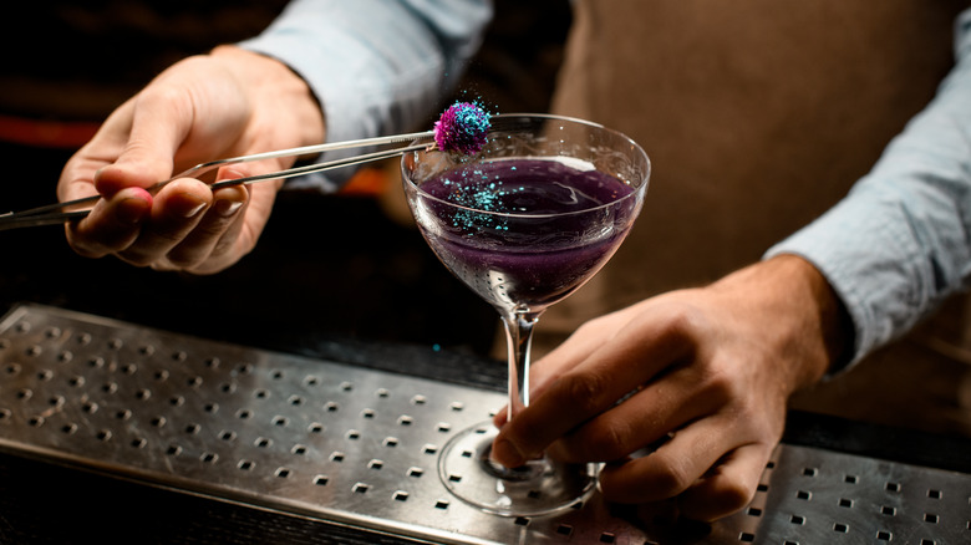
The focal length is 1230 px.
- width across the blue glitter garnish at (x=462, y=128): 2.4 cm
- the glass foot major axis length: 6.5 cm
- the coupe glass overall length: 16.4 cm
- physical length of the glass rim: 9.3 cm
- distance between the coupe glass at (x=524, y=264) and the blue glitter garnish at (x=462, y=128): 6.3 cm
